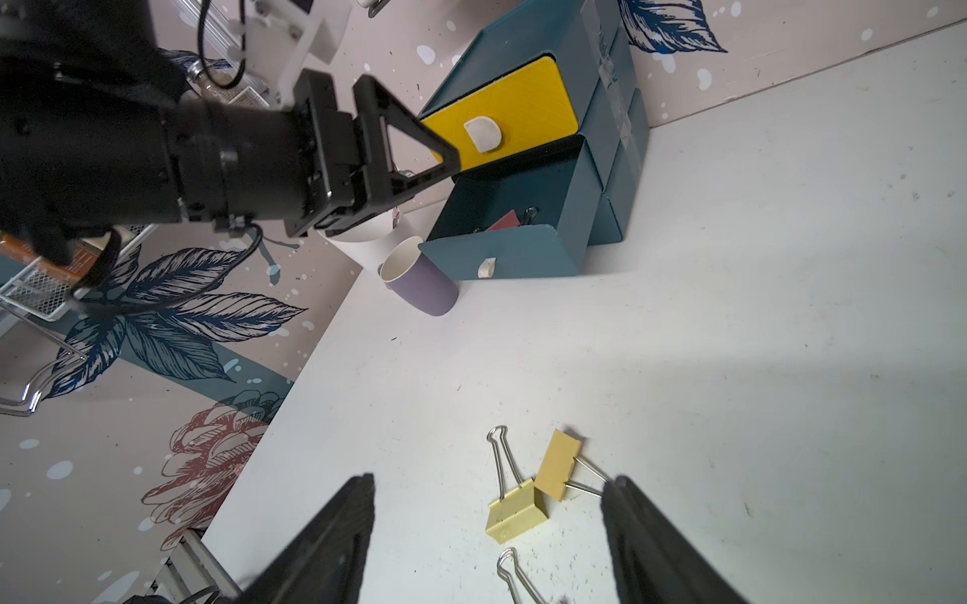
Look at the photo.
Q1. Which gripper side, left or right, should face away from the purple cup for a sideways push, as the camera sees it?
A1. right

Q2. If you index the photo as a matrix with rows counted from the top, does the yellow clip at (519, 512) sit in a later row than the purple cup?
A2. yes

